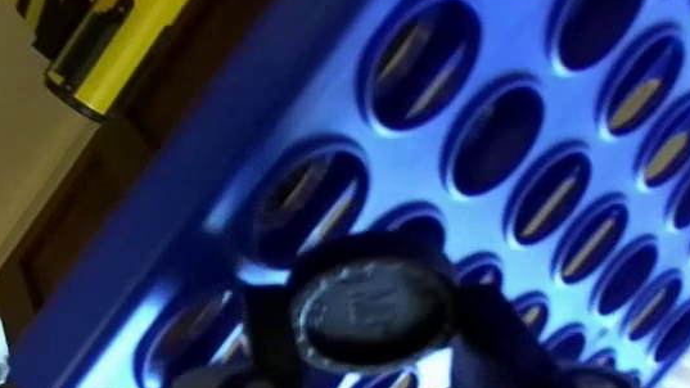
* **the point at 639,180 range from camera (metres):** 0.234
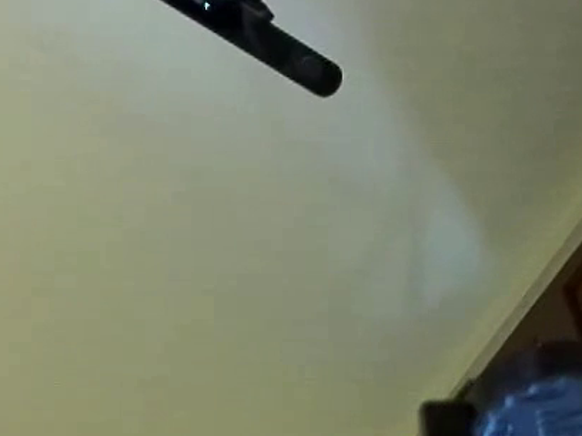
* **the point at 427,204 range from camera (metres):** 1.998
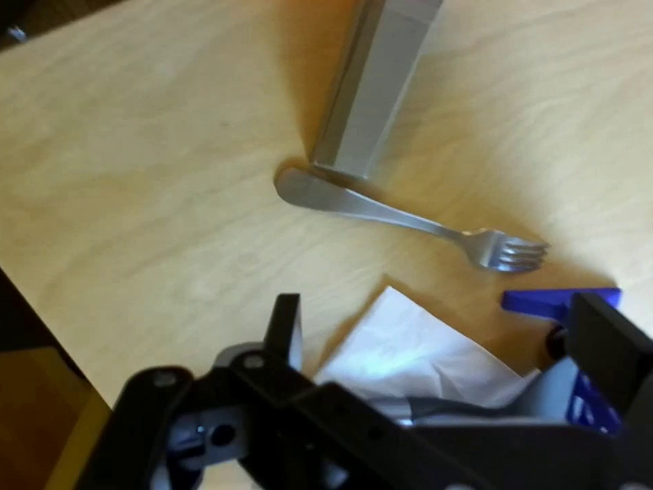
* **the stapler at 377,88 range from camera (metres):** 0.271
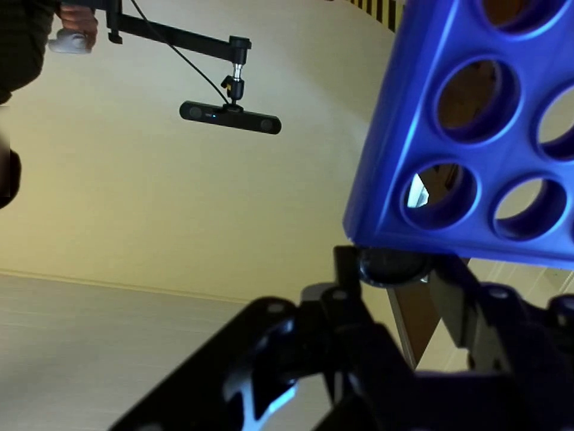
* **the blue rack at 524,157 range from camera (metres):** 0.137
